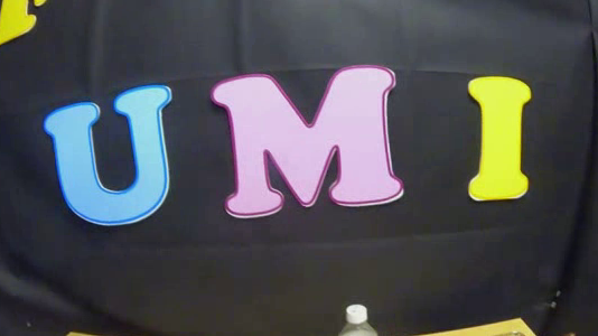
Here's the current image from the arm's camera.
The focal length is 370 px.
Prompt: I'm wondering how far the spot at 244,240 is from the spot at 305,207.
(A) 8 cm
(B) 15 cm
(C) 26 cm
(D) 5 cm
Response: (B) 15 cm

Prompt: the depth at the spot at 497,33?
(A) 16 cm
(B) 26 cm
(C) 68 cm
(D) 42 cm
Response: (C) 68 cm

Prompt: distance camera the spot at 214,175
(A) 72 cm
(B) 35 cm
(C) 50 cm
Response: (A) 72 cm

Prompt: Work out how far the spot at 204,61 is from the spot at 21,166.
(A) 197 cm
(B) 104 cm
(C) 55 cm
(D) 373 cm
Response: (C) 55 cm

Prompt: how far is the spot at 197,262 from the spot at 497,33 in real life
(A) 134 cm
(B) 88 cm
Response: (B) 88 cm

Prompt: How far off is the spot at 244,240 from whoever took this picture?
(A) 254 cm
(B) 136 cm
(C) 39 cm
(D) 73 cm
Response: (D) 73 cm

Prompt: The spot at 204,61 closer than 50 cm to the lens?
(A) Yes
(B) No
Response: (B) No

Prompt: Compute the depth of the spot at 197,262 in camera coordinates.
(A) 332 cm
(B) 157 cm
(C) 74 cm
(D) 35 cm
Response: (C) 74 cm

